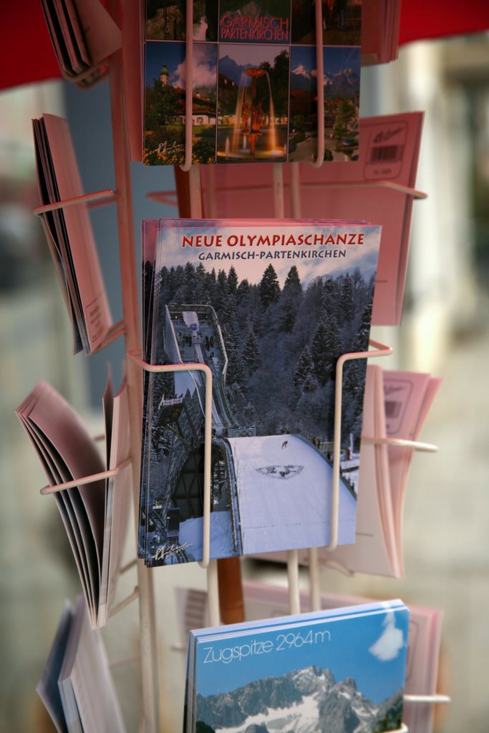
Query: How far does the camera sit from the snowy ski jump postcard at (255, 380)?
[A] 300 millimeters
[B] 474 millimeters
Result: B
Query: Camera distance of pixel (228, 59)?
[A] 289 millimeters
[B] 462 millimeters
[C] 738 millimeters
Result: B
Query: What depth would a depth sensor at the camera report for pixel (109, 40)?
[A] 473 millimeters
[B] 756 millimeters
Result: A
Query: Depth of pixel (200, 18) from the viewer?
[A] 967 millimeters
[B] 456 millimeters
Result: B
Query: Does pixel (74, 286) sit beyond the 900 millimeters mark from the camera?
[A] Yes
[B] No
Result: B
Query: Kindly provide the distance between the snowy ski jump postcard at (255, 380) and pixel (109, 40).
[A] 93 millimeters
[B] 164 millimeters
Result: B
